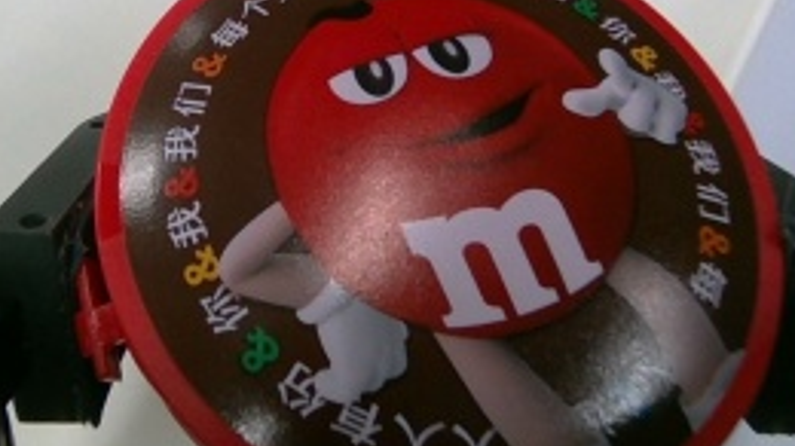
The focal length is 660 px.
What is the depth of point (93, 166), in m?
0.083
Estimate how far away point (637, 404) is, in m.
0.063
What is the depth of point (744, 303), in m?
0.068
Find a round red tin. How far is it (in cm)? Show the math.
Position in the image: (429, 215)
Edges: (99, 209), (772, 209)
Size in pixels = 772 − 99 = 673 px
Actual size ≈ 7.4 cm
Depth = focal length × actual size ÷ size in pixels = 660 × 7.4 ÷ 673 = 7.3 cm
